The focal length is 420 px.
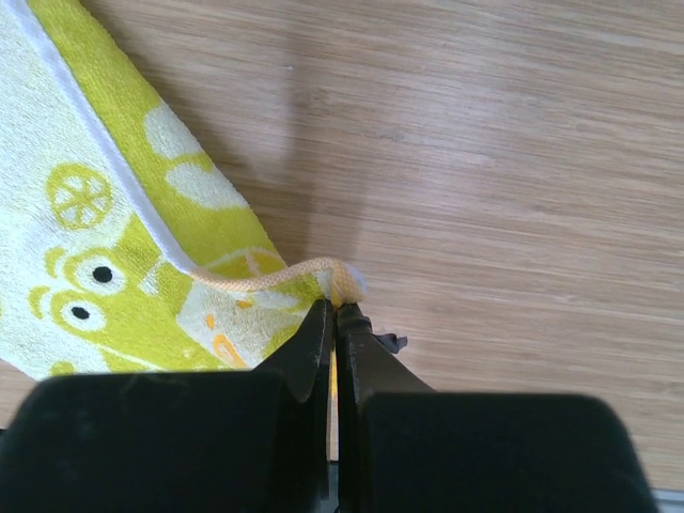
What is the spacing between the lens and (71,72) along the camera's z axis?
0.155 m

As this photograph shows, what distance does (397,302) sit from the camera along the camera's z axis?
9.23 inches

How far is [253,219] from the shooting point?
0.186 meters

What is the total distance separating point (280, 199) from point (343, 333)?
108 mm

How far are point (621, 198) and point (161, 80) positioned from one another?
216mm

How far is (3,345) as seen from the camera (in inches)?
8.99

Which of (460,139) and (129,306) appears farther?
(129,306)

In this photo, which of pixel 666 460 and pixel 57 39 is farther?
pixel 666 460

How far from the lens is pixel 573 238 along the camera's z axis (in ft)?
0.699

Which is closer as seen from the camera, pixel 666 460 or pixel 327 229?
pixel 327 229

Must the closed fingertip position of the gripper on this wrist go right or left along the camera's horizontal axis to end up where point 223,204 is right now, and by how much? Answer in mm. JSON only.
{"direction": "left", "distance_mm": 48}

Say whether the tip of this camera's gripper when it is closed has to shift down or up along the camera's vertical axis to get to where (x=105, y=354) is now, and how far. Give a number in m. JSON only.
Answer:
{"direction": "down", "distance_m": 0.036}

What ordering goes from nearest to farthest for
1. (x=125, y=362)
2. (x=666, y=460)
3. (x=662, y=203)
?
1. (x=662, y=203)
2. (x=125, y=362)
3. (x=666, y=460)

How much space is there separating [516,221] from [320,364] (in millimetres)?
156

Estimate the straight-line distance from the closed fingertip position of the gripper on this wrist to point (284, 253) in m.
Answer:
0.075

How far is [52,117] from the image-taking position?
0.172 meters

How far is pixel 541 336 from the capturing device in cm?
24.9

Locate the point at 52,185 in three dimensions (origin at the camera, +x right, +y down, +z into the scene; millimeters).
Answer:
(-131, -32, 187)

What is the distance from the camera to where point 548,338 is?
0.250 metres

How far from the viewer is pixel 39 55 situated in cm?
15.8

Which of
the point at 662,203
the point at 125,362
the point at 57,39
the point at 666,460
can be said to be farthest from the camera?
the point at 666,460

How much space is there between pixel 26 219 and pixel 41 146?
3.9 centimetres

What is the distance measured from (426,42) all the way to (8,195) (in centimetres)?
19.7

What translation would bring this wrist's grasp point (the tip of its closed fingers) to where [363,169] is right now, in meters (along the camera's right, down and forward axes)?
(0.012, -0.058, 0.043)

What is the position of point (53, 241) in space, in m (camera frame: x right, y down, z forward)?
(-0.139, -0.007, 0.199)

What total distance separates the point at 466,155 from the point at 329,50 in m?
0.075

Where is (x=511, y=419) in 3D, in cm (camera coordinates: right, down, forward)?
(1.3, 1.3, 3.2)
